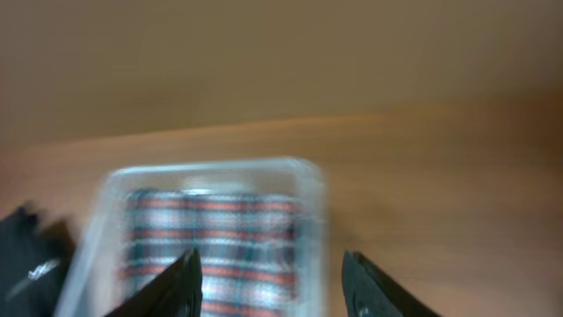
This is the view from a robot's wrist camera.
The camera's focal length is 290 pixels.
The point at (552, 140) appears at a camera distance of 419 mm.
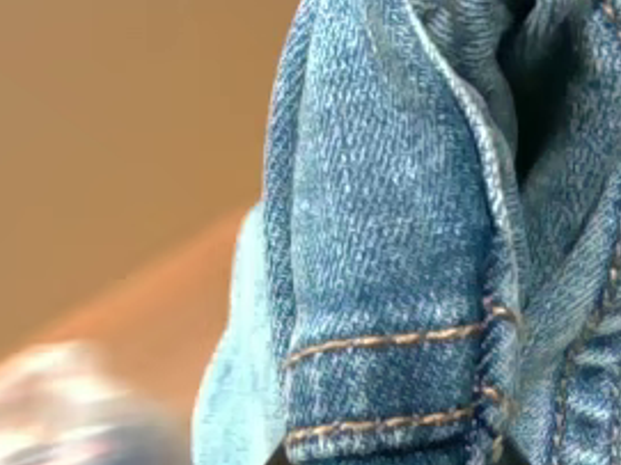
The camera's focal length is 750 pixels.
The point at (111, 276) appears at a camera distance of 663 mm.
